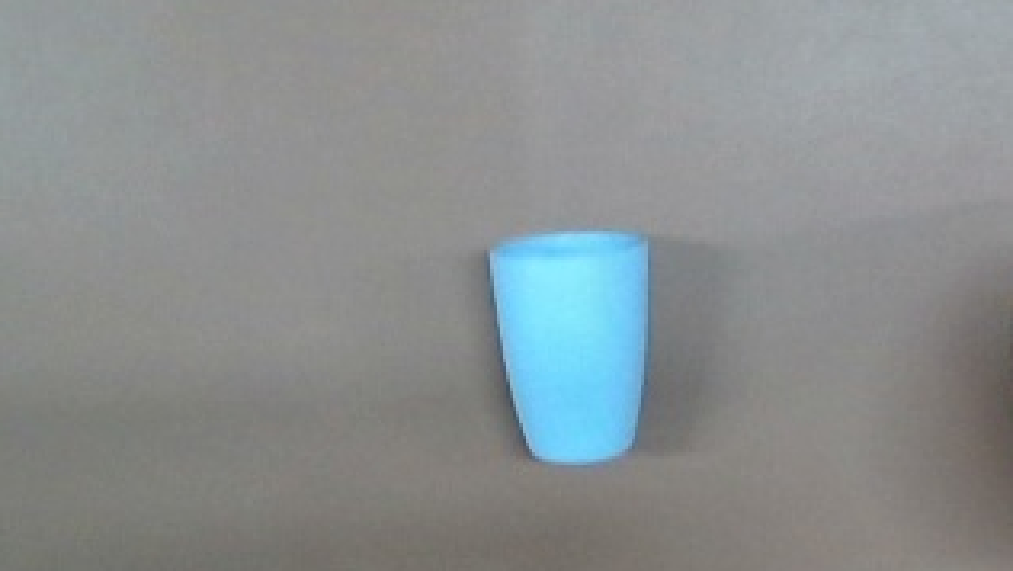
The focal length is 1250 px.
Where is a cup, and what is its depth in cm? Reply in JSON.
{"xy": [572, 287], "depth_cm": 58.4}
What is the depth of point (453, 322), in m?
0.656
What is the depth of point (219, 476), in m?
0.668
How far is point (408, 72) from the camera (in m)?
0.638
